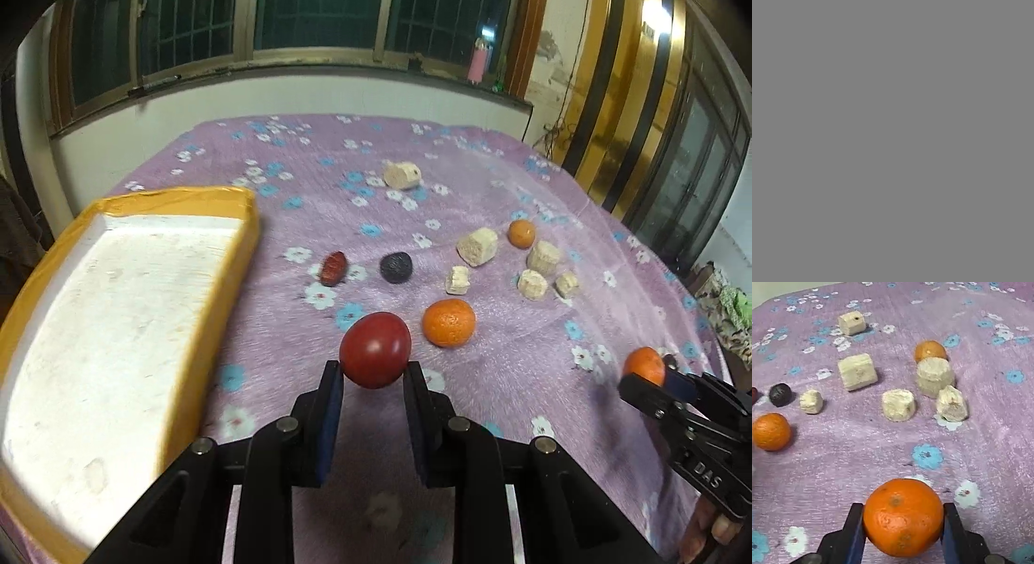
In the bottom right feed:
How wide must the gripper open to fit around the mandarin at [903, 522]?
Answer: 3.2 centimeters
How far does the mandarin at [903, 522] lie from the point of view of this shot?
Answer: 9.4 centimeters
